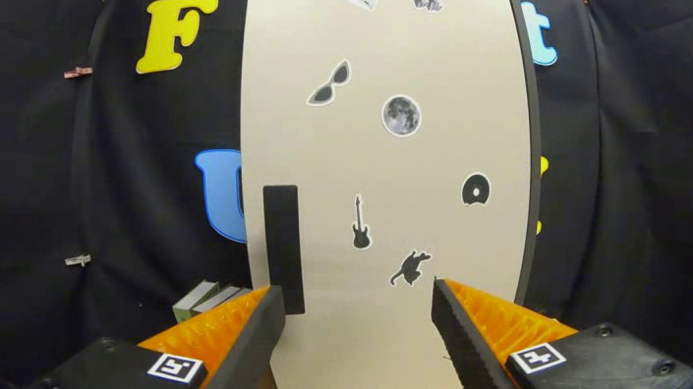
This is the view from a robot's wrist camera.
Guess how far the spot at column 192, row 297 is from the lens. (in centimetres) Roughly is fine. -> 60 centimetres
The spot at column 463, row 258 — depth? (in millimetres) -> 361 millimetres
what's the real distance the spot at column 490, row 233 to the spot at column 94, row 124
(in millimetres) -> 1074 millimetres
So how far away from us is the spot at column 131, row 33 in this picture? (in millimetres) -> 735 millimetres
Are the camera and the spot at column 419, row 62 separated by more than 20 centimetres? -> Yes
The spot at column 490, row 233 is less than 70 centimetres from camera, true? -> Yes
